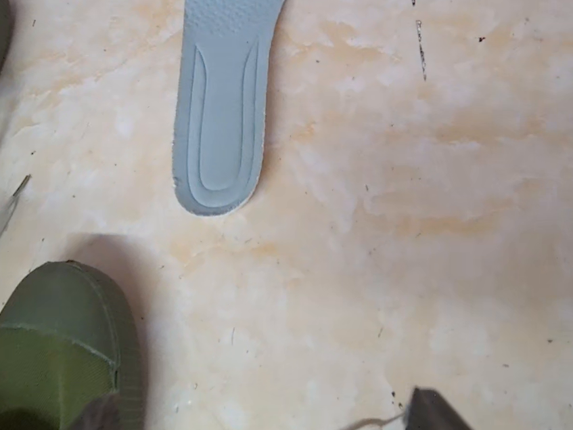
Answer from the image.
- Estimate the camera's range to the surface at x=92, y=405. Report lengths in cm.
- 8.8 cm
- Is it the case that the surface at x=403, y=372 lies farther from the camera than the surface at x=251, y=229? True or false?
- false
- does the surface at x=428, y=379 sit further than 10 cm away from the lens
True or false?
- true
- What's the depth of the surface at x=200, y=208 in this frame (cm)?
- 29.0 cm
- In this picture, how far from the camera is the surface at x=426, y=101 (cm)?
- 28.3 cm
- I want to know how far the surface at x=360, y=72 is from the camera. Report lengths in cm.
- 30.0 cm
